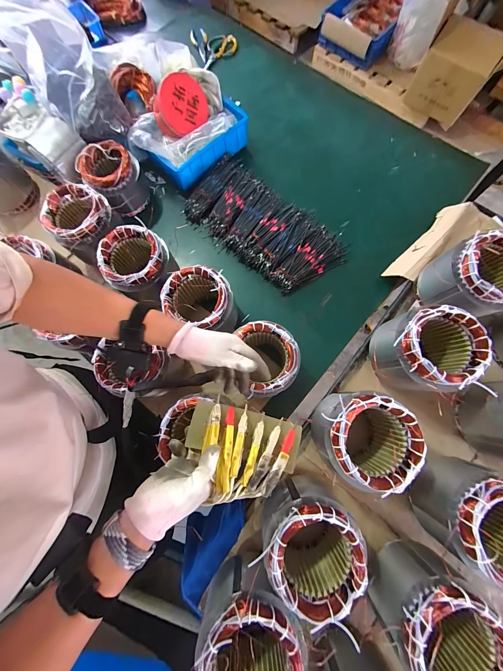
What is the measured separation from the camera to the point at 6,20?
0.597 metres

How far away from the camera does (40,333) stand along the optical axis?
1.694 feet

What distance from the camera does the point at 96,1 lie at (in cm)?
93.8

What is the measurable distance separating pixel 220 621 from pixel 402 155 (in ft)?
3.833

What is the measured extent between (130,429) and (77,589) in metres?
0.350

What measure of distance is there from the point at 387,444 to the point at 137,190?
2.833 feet

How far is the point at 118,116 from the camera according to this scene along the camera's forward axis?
683 mm

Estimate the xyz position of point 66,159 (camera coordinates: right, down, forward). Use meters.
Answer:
(-0.496, -0.471, 0.689)

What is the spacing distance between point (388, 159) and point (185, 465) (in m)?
0.999

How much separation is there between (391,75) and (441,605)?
2673mm

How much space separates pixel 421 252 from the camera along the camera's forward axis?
0.650m

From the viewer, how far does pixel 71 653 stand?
0.902 feet

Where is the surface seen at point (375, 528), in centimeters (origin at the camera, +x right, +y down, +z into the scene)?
(24.7, 38.5, 51.2)

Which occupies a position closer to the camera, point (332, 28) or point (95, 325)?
point (95, 325)

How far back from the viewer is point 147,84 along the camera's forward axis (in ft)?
2.466

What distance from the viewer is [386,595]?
41.3 cm

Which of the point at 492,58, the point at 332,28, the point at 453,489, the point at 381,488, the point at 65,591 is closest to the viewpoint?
the point at 65,591

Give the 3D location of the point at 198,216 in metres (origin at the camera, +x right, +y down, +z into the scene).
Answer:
(-0.156, -0.349, 0.751)

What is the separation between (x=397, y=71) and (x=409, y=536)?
2.621 metres

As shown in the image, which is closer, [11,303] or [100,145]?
[11,303]

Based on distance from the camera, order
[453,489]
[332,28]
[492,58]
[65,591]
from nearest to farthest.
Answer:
[65,591]
[453,489]
[492,58]
[332,28]

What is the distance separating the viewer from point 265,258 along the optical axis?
0.696 meters

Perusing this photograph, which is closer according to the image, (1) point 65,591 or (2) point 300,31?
(1) point 65,591
